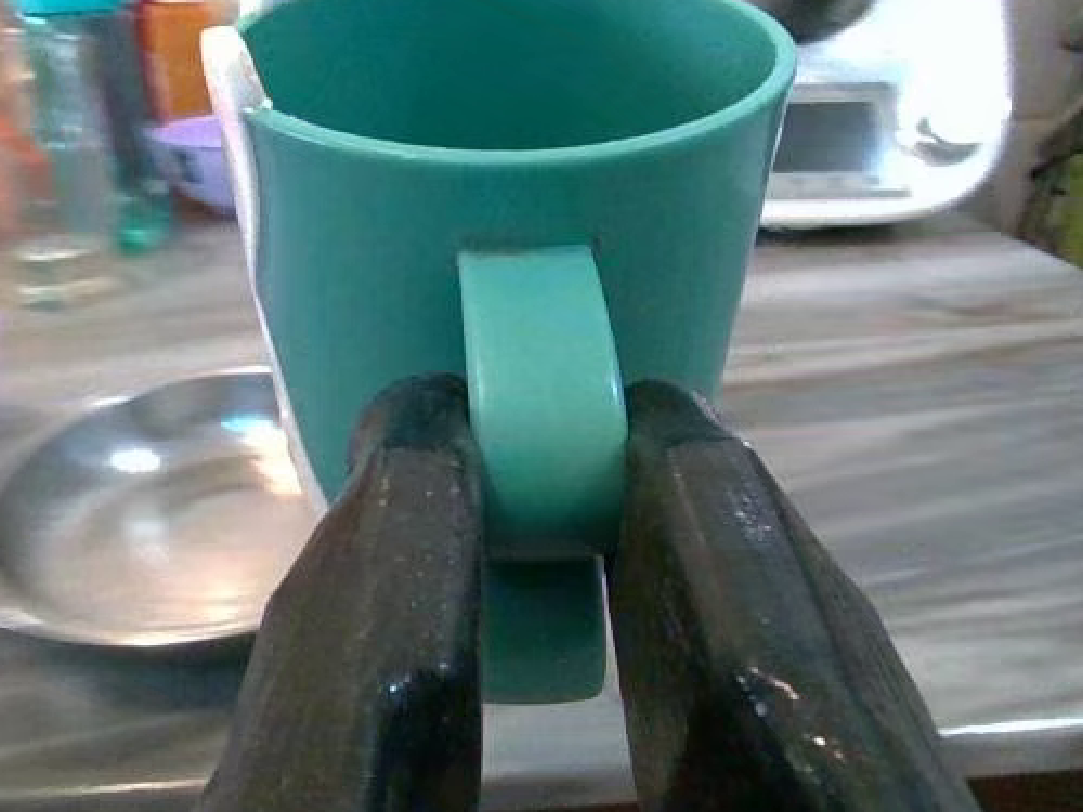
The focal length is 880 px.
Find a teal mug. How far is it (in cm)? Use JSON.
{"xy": [501, 163], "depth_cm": 9.0}
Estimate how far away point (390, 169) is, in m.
0.092
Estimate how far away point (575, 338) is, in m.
0.086
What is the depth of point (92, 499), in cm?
31.2
